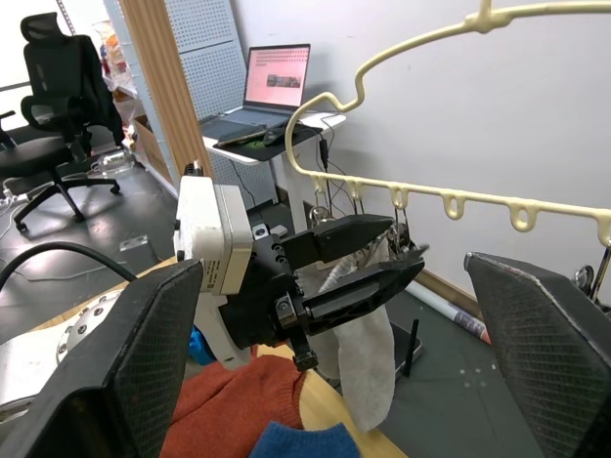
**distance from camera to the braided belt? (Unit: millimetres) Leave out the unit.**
No braided belt visible.

**Locate the laptop and estimate the distance from the camera (millimetres).**
(275, 82), 1290 millimetres

